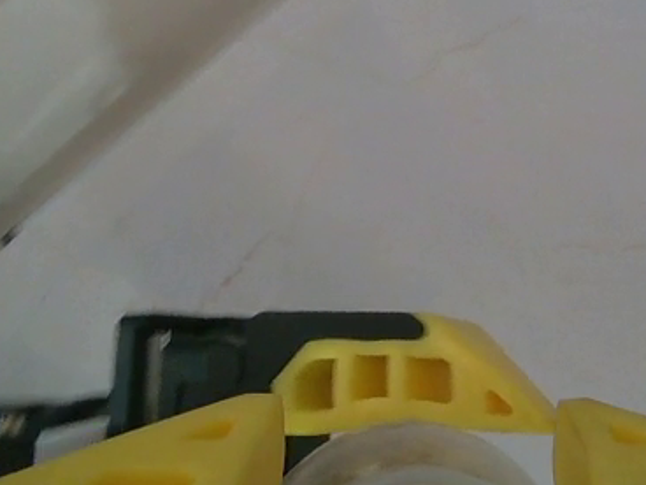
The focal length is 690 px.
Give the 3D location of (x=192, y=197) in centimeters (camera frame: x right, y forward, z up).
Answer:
(-10.1, 55.6, 3.6)

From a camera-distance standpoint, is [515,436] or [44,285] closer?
[515,436]

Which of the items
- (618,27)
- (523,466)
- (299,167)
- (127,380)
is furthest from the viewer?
(299,167)

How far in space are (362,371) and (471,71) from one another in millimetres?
378

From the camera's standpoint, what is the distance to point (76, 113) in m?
0.665

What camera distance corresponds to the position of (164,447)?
8.0 cm

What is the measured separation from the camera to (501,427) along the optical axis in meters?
0.146

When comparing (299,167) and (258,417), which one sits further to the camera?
(299,167)

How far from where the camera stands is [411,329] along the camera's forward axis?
0.152 meters

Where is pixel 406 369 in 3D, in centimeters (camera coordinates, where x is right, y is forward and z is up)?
(1.8, 15.2, -2.8)

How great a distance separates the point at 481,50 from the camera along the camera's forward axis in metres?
0.490

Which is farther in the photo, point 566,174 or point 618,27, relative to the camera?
point 618,27

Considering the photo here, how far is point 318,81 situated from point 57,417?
15.74 inches

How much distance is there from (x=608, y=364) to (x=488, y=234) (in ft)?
0.353

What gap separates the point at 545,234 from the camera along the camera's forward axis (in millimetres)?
406

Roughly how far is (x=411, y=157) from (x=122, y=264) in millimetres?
242

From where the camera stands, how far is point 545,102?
0.447 meters

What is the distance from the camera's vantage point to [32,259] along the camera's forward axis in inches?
23.98

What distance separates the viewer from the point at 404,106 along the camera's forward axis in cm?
49.9

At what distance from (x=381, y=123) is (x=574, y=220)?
0.543ft

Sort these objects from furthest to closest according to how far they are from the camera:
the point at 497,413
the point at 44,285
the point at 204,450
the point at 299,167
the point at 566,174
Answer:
the point at 44,285
the point at 299,167
the point at 566,174
the point at 497,413
the point at 204,450

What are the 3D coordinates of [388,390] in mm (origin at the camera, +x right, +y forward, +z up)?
(15, 153, -32)
